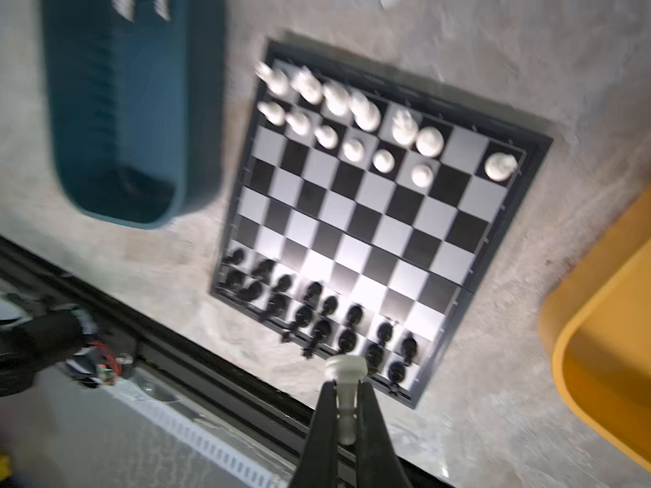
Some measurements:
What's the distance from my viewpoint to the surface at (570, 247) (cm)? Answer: 21.3
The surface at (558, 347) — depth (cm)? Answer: 17.2
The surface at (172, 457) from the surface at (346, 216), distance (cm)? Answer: 42.7
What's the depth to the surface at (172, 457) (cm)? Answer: 41.9
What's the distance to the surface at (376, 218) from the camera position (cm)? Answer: 24.1
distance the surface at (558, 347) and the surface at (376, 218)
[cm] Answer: 15.5
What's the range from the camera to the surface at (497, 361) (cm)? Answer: 24.8
